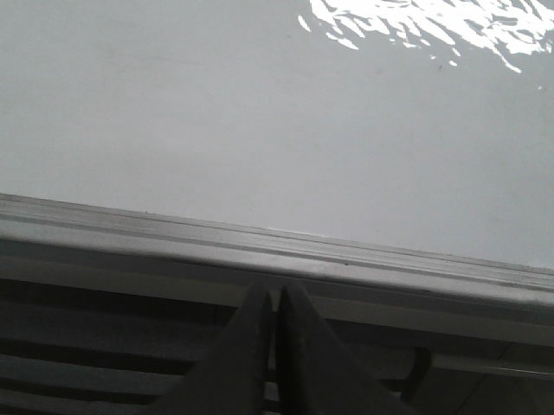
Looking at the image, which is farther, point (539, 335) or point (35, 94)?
point (539, 335)

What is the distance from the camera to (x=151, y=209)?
0.649ft

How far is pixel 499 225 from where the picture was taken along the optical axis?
213 millimetres

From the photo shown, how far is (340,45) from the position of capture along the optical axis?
0.21 meters

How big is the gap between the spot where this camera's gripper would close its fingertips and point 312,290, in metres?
0.09

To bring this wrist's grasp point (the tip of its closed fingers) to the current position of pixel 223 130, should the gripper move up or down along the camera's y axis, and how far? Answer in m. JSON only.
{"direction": "up", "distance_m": 0.061}

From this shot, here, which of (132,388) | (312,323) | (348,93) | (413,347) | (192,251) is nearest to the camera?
(312,323)

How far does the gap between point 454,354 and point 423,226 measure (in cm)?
13.6

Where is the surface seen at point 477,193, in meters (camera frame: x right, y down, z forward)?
(0.099, 0.001, 0.213)

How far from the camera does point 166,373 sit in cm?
30.8

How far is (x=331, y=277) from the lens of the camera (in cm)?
19.4

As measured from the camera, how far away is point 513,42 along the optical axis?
0.22 metres

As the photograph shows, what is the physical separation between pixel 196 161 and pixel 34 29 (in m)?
0.10

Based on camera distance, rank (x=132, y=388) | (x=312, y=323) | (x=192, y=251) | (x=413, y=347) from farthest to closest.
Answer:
(x=132, y=388) > (x=413, y=347) > (x=192, y=251) > (x=312, y=323)

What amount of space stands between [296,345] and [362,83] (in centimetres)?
15.8

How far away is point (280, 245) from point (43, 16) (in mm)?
151

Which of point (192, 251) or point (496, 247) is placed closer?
point (192, 251)

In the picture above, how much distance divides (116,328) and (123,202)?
118mm

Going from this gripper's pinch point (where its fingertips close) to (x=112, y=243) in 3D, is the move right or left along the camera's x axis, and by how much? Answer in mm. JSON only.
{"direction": "left", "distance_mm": 70}

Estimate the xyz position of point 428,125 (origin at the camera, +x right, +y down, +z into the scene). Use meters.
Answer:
(0.075, -0.032, 0.213)

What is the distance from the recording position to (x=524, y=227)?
214 millimetres

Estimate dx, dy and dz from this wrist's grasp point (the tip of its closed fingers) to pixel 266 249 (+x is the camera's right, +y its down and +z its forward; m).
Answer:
(-0.005, -0.006, 0.077)

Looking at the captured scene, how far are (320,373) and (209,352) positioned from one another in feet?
0.07

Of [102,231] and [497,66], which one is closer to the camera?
[102,231]

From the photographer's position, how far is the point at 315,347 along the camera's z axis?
80mm

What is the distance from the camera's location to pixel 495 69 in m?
0.22

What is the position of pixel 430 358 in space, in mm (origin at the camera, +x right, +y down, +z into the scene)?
(106, 116, 298)
